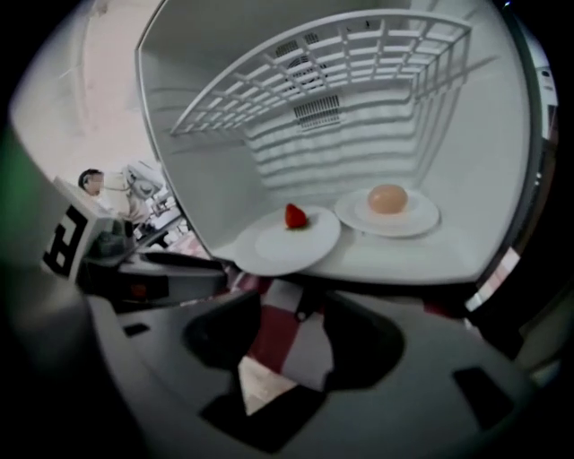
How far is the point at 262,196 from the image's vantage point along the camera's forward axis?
0.343 metres

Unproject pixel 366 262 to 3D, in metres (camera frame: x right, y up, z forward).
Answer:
(0.081, -0.038, 0.129)

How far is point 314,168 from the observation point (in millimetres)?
276

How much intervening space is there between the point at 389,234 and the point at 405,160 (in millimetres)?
178

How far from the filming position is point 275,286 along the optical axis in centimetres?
19.3

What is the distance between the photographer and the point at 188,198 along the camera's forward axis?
7.27 inches

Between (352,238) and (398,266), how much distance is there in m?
0.064

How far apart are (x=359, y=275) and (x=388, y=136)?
0.243m

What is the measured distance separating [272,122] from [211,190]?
0.632ft

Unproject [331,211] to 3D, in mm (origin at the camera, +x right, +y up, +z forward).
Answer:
(65, 24, 206)

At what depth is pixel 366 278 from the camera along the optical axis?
0.118 meters

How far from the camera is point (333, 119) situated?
207mm

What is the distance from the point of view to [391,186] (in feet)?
0.510

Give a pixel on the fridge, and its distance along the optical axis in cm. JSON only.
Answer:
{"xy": [404, 261], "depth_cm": 11.2}

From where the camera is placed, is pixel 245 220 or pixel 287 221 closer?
pixel 287 221

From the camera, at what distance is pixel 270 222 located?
0.241 meters

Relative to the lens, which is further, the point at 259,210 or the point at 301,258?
the point at 259,210

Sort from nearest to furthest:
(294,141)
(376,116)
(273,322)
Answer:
1. (273,322)
2. (376,116)
3. (294,141)
